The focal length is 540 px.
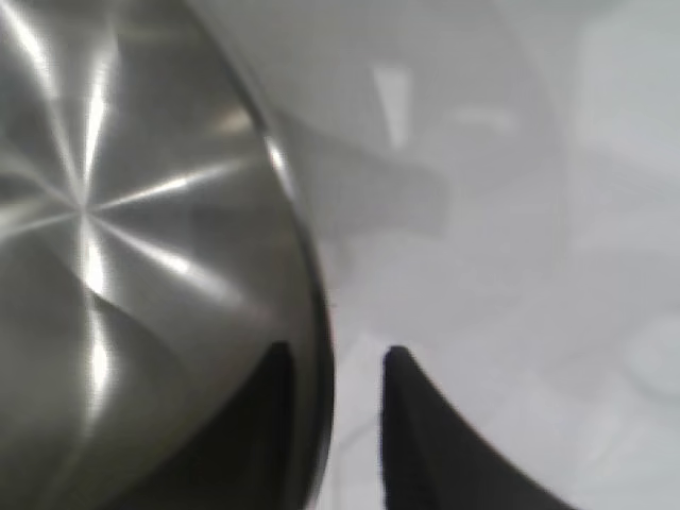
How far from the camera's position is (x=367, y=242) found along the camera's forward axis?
6.04 inches

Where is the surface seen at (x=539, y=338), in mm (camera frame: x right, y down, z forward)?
(54, 26, 153)

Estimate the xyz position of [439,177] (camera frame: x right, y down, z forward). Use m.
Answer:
(0.026, -0.018, 0.146)

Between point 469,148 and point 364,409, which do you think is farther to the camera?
point 364,409

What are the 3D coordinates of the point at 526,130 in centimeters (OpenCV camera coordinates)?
(4.6, -2.9, 13.8)

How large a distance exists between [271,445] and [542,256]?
9.4 centimetres

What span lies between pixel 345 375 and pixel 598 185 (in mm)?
90

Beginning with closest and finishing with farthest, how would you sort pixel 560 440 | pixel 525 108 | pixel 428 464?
pixel 428 464, pixel 525 108, pixel 560 440

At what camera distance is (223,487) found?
0.221 feet

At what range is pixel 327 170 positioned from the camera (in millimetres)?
150

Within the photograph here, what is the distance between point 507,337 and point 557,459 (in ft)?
0.130

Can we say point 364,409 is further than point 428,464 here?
Yes

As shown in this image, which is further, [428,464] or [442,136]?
[442,136]

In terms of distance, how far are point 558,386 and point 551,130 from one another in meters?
0.072

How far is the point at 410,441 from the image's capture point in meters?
0.089

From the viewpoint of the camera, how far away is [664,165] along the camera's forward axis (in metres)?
0.131

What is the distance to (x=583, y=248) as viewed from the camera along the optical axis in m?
0.143

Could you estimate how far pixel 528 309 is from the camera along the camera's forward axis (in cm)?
15.1

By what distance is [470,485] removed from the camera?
7.2 cm

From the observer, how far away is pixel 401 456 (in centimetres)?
9.7

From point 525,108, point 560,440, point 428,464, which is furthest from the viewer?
point 560,440

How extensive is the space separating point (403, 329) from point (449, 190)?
0.140 feet

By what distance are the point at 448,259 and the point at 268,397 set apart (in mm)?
73
